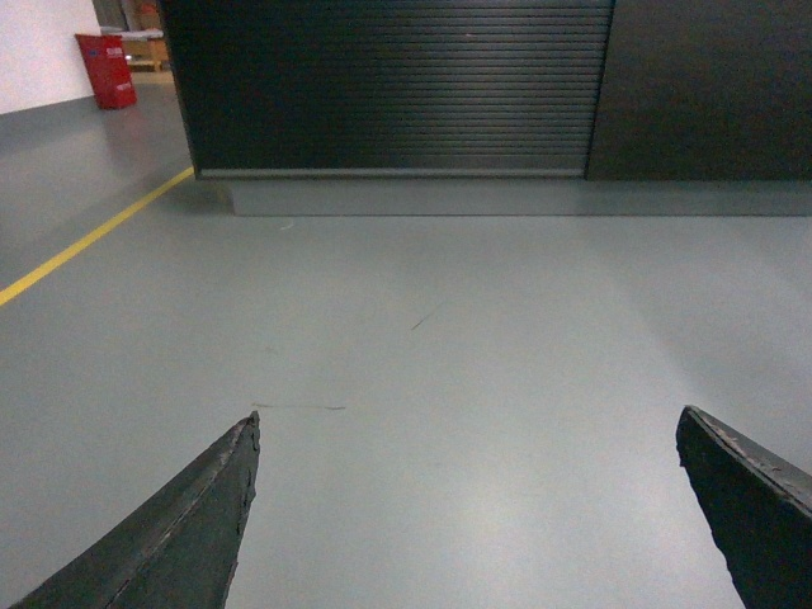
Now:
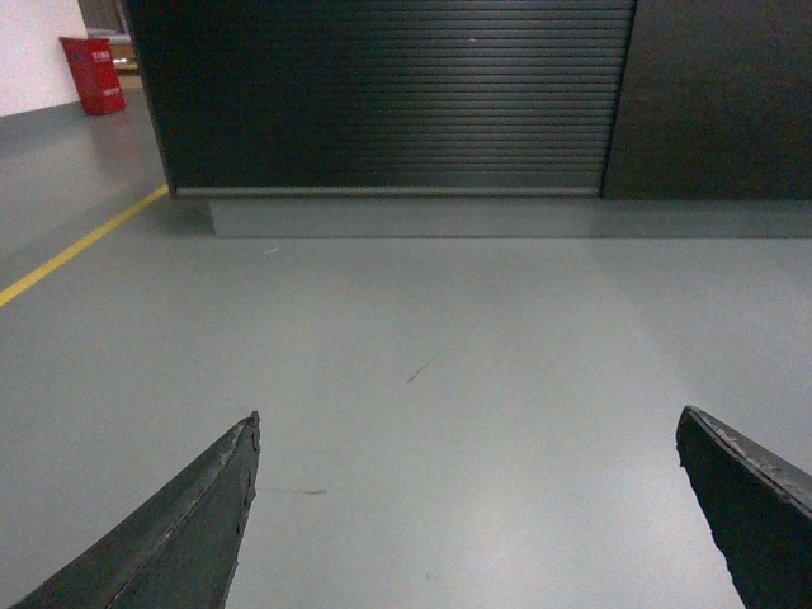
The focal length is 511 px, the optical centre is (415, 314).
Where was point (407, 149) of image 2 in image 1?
[411, 133]
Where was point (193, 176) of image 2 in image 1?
[215, 159]
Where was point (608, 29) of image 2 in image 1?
[589, 25]
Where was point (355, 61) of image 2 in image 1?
[365, 54]
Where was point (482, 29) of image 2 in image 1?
[478, 26]
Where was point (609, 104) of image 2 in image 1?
[592, 93]
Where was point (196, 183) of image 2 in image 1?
[218, 165]
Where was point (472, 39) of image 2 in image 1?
[470, 35]
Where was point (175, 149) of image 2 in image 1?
[200, 133]
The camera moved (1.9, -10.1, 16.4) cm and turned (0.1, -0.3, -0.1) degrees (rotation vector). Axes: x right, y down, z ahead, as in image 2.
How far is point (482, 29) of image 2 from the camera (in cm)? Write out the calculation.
In image 1: (478, 26)
Lens distortion: small
With the camera's turn undone = (478, 26) rotated by (-0.1, 0.3, 0.1) degrees = (481, 27)
Parallax in y = 27 − 29 = -2 px, too small to triangulate
Depth ≈ 135.9 cm
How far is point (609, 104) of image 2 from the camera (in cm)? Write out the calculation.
In image 1: (592, 93)
Lens distortion: small
With the camera's turn undone = (592, 93) rotated by (-0.1, 0.3, 0.1) degrees = (595, 94)
Parallax in x = 595 − 609 = -14 px
Pixels from centre = 595 − 415 = 180 px
Depth = (focal length × move right − pixels from centre × move ahead) ÷ parallax = (511 × 1.9 − 180 × 16.4) ÷ (-14) = (970.9 − 2952) ÷ (-14) = -1981.1 ÷ (-14) = 141.5 cm
